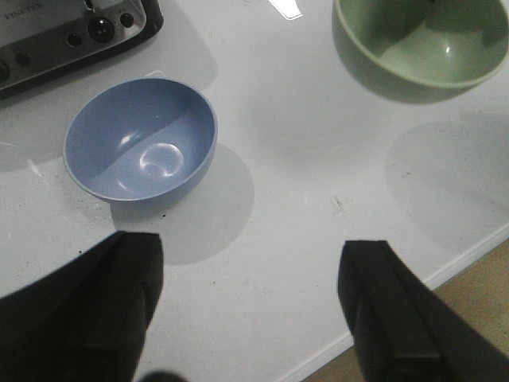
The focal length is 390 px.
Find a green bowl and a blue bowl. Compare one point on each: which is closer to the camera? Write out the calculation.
Green bowl: at (449, 44), depth ≈ 31.9 cm
Blue bowl: at (140, 143), depth ≈ 40.5 cm
Depths: 31.9 < 40.5
Answer: green bowl
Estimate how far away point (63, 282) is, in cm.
8.2
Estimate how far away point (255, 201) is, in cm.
37.0
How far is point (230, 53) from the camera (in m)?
0.480
